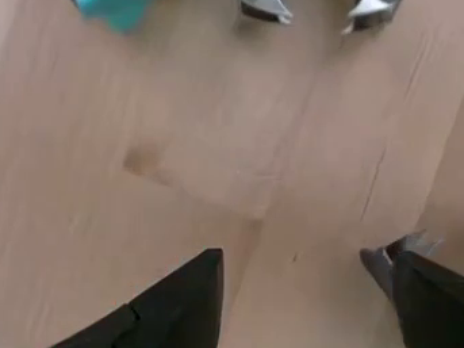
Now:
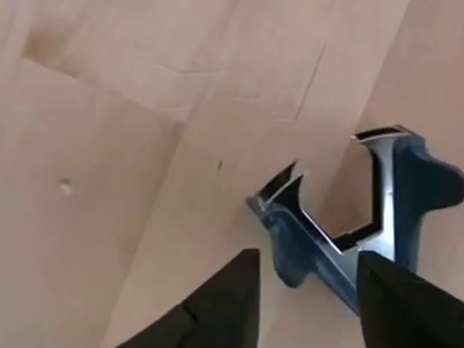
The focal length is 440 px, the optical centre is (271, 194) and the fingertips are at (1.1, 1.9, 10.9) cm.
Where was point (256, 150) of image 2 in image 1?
[327, 245]
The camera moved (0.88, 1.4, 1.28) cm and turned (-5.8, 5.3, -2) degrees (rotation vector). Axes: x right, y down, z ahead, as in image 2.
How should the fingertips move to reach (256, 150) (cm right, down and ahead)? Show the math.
Same point in image 1: (327, 245)
Lens distortion: small
With the camera's turn undone = (327, 245) rotated by (5.8, -5.3, 2) degrees = (285, 201)
Parallax in y = 201 - 150 = 51 px
Pixels from centre = 201 - 194 = 7 px
Depth = (focal length * move down - pixels from centre * move ahead) / parallax = (440 * 1.4 - 7 * 1.28) / 51 = (616 - 8.96) / 51 = 607.04 / 51 = 11.9 cm
Right of the camera = (x - centre x) * depth / focal length = (256 - 271) * 11.9 / 440 = -0.4 cm
Down from the camera = (y - centre y) * depth / focal length = (150 - 194) * 11.9 / 440 = -1.2 cm
Offset = (right, down, depth) - fingertips = (-0.4, -1.2, 11.9) - (1.1, 1.9, 10.9) = (-1.5, -3.1, 1.0) cm
Between the fingers? no
